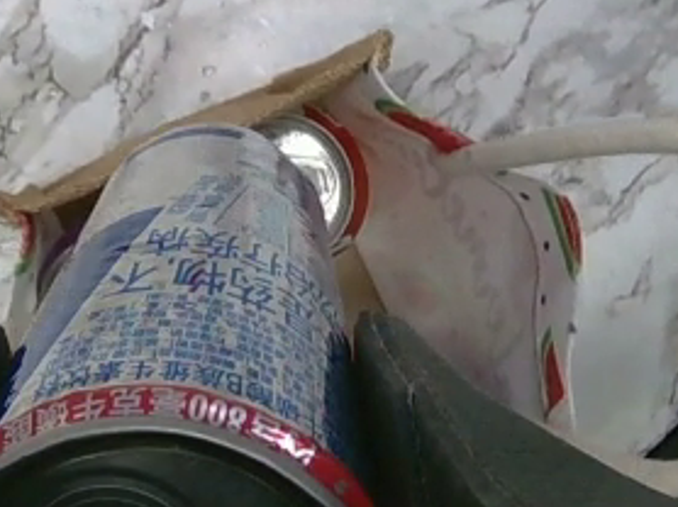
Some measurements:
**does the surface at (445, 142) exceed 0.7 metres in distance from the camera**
nope

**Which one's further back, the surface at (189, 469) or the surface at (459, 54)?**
surface at (459, 54)

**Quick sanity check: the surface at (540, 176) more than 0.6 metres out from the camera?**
nope

